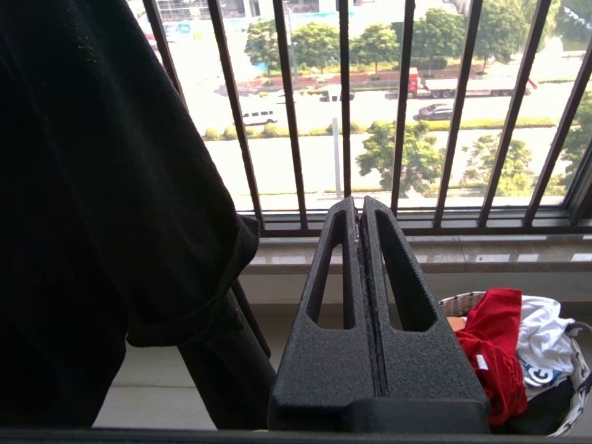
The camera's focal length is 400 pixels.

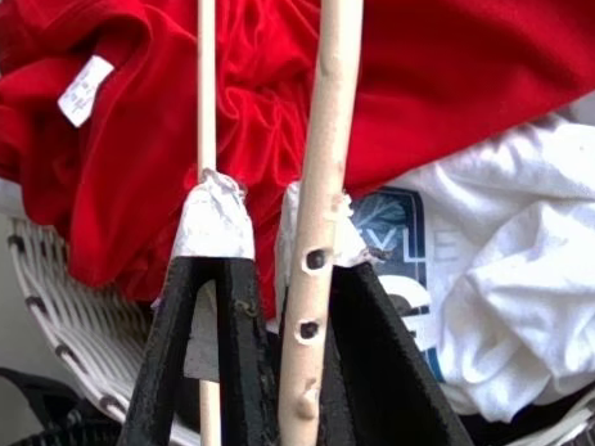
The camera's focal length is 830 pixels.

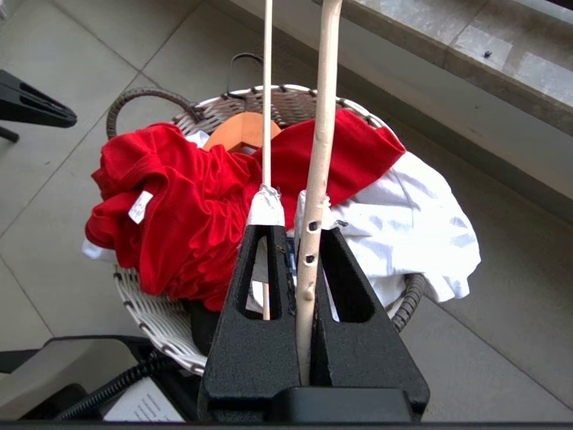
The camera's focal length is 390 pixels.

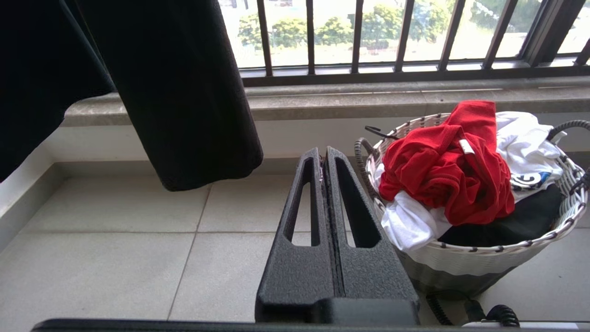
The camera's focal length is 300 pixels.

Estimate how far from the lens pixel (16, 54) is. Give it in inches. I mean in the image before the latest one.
44.9 inches.

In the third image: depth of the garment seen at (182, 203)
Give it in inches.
14.4 inches.

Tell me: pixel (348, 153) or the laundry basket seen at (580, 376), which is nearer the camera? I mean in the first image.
The laundry basket seen at (580, 376).

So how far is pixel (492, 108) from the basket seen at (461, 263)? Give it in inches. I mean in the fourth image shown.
13.7 inches.

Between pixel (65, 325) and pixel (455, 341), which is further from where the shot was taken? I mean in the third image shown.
Pixel (65, 325).

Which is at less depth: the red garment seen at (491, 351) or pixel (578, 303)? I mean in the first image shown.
The red garment seen at (491, 351).

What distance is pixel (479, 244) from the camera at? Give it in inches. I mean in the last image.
19.7 inches.

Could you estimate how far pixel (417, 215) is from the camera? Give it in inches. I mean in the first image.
44.9 inches.

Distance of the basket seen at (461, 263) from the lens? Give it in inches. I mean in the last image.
19.4 inches.

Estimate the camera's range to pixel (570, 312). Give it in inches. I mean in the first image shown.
46.5 inches.

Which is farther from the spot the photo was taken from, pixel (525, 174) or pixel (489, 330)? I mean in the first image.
Pixel (525, 174).

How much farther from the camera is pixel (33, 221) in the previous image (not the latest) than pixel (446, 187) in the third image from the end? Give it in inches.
22.6 inches.

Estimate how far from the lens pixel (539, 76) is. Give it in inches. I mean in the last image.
33.7 inches.

